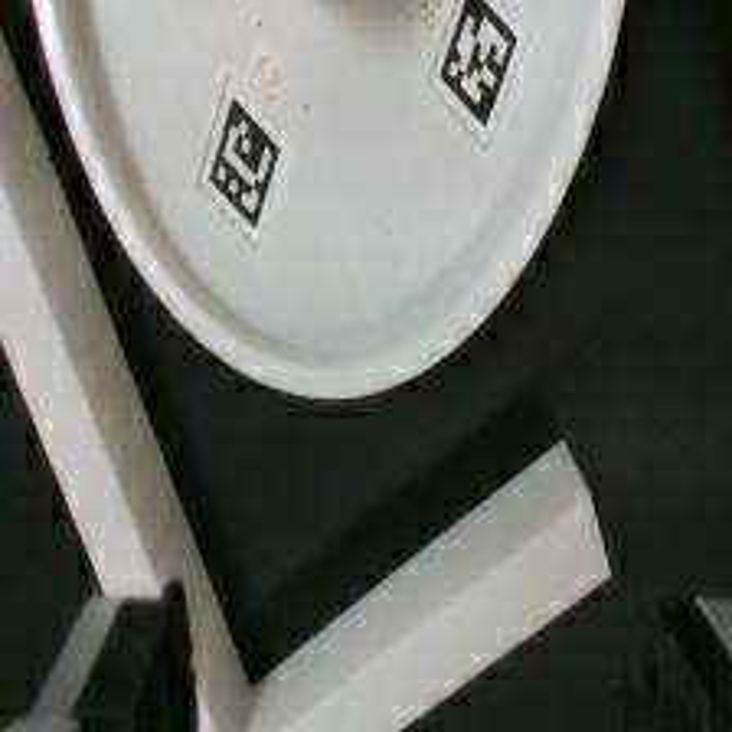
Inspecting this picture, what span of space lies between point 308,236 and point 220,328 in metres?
0.038

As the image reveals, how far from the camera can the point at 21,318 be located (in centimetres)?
18.5

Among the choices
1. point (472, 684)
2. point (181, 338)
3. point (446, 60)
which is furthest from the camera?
point (472, 684)

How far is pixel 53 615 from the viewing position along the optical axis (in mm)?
232

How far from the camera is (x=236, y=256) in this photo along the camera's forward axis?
200 millimetres

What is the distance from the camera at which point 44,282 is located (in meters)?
0.184

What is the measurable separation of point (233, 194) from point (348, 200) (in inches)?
1.72

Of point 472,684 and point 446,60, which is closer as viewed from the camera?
point 446,60

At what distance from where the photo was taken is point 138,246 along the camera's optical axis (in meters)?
0.188

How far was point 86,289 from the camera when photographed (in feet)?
0.647

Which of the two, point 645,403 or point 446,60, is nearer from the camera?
point 446,60

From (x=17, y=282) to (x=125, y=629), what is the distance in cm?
14.5

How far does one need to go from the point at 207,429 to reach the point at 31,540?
0.285 ft

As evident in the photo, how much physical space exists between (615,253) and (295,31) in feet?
0.424

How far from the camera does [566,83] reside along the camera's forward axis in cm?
18.6

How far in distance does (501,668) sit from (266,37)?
6.95 inches

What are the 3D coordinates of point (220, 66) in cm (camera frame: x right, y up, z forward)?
(-5.5, 6.0, 19.0)

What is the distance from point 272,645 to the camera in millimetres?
229

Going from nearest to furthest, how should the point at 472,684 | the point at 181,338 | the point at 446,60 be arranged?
the point at 446,60 < the point at 181,338 < the point at 472,684

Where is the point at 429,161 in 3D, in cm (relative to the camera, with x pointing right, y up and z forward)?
(2.2, 4.2, 19.2)

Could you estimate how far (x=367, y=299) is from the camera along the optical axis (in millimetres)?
201

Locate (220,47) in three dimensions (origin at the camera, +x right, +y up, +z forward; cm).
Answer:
(-5.5, 6.4, 18.8)

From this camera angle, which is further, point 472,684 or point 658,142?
point 472,684
